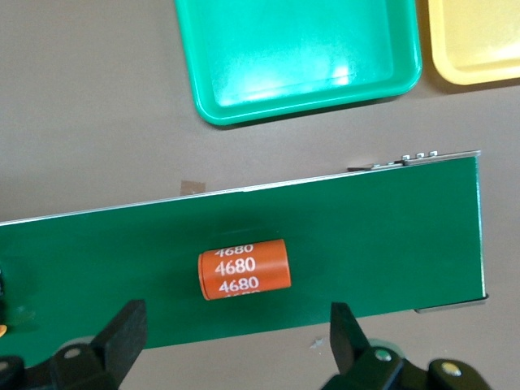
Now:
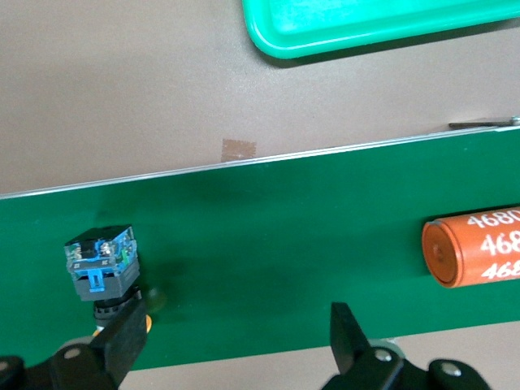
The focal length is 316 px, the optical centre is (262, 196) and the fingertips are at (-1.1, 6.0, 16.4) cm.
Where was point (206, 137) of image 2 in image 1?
[169, 179]
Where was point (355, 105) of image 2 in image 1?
[277, 155]
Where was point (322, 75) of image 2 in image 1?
[252, 135]
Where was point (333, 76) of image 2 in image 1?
[260, 135]
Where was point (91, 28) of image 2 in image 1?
[88, 104]
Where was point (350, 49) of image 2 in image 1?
[270, 118]
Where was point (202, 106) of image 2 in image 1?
[166, 157]
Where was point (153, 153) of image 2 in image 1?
[129, 190]
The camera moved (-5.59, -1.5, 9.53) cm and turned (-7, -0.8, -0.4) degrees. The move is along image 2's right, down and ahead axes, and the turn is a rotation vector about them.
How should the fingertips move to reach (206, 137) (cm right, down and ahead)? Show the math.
Same point in image 1: (169, 179)
Lens distortion: small
Without the rotation = (169, 179) rotated by (7, 0.8, 0.4) degrees = (173, 139)
Shift in x = 173 - 206 = -33 px
Pixels from centre = 173 - 262 = -89 px
Depth = (focal length · move right - pixels from centre · move ahead) / shift = (316 · (-5.59) - (-89) · 9.53) / (-33) = (-1766.44 - (-848.17)) / (-33) = -918.27 / (-33) = 27.8 cm
Right of the camera = (x - centre x) · depth / focal length = (206 - 262) · 27.8 / 316 = -4.9 cm
Down from the camera = (y - centre y) · depth / focal length = (137 - 196) · 27.8 / 316 = -5.2 cm
From the fingertips = (right, down, depth) - fingertips = (-4.9, -5.2, 27.8) - (-1.1, 6.0, 16.4) = (-3.8, -11.2, 11.4) cm
Would the fingertips close on that exact spot? no
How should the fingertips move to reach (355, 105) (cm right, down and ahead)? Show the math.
Same point in image 1: (277, 155)
Lens distortion: small
Without the rotation = (277, 155) rotated by (7, 0.8, 0.4) degrees = (282, 115)
Shift in x = 282 - 355 = -73 px
Pixels from centre = 282 - 262 = 20 px
Depth = (focal length · move right - pixels from centre · move ahead) / shift = (316 · (-5.59) - 20 · 9.53) / (-73) = (-1766.44 - 190.6) / (-73) = -1957.04 / (-73) = 26.8 cm
Right of the camera = (x - centre x) · depth / focal length = (355 - 262) · 26.8 / 316 = 7.9 cm
Down from the camera = (y - centre y) · depth / focal length = (105 - 196) · 26.8 / 316 = -7.7 cm
From the fingertips = (right, down, depth) - fingertips = (7.9, -7.7, 26.8) - (-1.1, 6.0, 16.4) = (9.0, -13.7, 10.4) cm
Would the fingertips close on that exact spot? no
